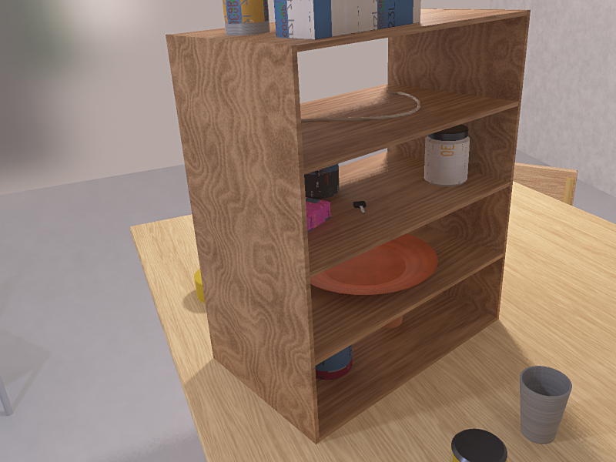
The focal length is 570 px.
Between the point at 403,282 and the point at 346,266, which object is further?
the point at 346,266

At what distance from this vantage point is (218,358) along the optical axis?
41.84 inches

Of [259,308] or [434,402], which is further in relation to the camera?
[434,402]

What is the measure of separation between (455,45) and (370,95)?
0.569 ft

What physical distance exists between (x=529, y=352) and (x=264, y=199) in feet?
1.985

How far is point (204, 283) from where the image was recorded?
3.303 feet

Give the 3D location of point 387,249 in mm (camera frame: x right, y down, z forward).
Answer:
(156, 37, 1111)

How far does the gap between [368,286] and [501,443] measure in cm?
36.0

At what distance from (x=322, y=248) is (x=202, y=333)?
1.487 feet

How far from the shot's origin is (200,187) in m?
0.903

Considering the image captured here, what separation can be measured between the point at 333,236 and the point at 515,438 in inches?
16.21

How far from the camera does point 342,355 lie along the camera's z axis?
975 millimetres

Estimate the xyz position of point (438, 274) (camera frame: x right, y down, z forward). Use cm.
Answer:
(23.4, 7.8, 102.1)

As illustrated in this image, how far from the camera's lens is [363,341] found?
42.94 inches

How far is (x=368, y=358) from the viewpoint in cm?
104.3

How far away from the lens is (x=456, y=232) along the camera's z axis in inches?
45.45

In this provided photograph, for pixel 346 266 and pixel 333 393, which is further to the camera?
pixel 346 266

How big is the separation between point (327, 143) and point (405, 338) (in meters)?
0.475

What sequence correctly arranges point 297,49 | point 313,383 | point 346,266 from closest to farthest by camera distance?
point 297,49, point 313,383, point 346,266

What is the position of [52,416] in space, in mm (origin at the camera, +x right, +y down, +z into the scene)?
(-1044, 761, 2326)

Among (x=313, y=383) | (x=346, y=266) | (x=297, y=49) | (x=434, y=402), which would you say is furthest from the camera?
(x=346, y=266)

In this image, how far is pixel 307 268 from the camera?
746mm

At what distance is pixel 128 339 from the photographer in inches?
110.18
